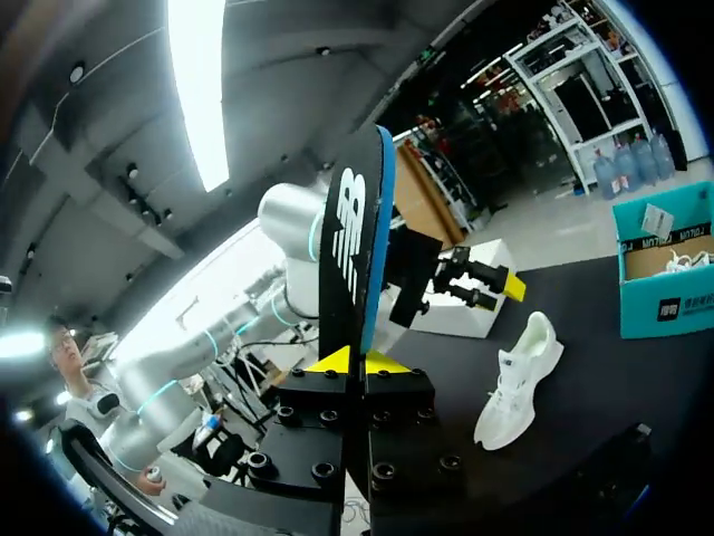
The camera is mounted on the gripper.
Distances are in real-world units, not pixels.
[request] How long would a straight line from the point at x=420, y=356 to the point at x=433, y=99 be? Answer in a sentence.
[reply] In the real scene, the point at x=420, y=356 and the point at x=433, y=99 are separated by 5.08 m, point to point.
[request] how far away is the point at x=433, y=99 from the camera in this shot
Use a full sentence.
[reply] The distance between the camera and the point at x=433, y=99 comes out to 3.91 m.
[request] Tell me the distance from the camera to the point at x=327, y=76. Answer in a sentence.
[reply] Looking through the camera, the point at x=327, y=76 is about 2.81 m away.
[request] Determine whether the point at x=420, y=356 is located at a distance greater than 1.8 m from the camera. (yes/no)
[reply] no
